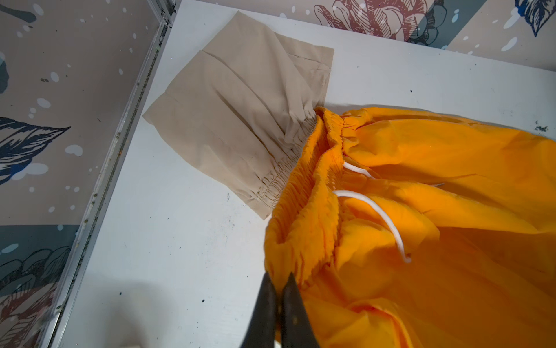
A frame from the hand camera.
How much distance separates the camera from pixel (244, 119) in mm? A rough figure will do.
Around 299 mm.
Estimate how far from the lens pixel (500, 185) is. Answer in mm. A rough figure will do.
Around 297 mm.
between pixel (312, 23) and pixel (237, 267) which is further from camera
Pixel (312, 23).
